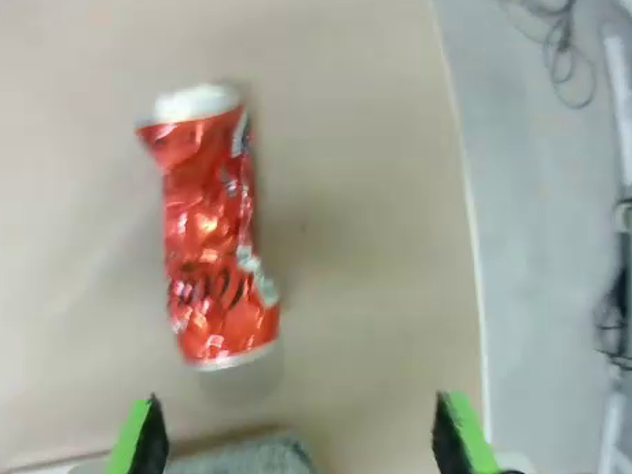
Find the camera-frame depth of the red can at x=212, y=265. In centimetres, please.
22.7 cm.
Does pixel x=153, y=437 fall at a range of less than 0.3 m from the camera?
Yes.
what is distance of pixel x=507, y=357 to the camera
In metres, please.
1.295 m.
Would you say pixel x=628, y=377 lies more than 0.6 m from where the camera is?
Yes.
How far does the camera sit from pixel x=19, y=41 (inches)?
8.8 in.
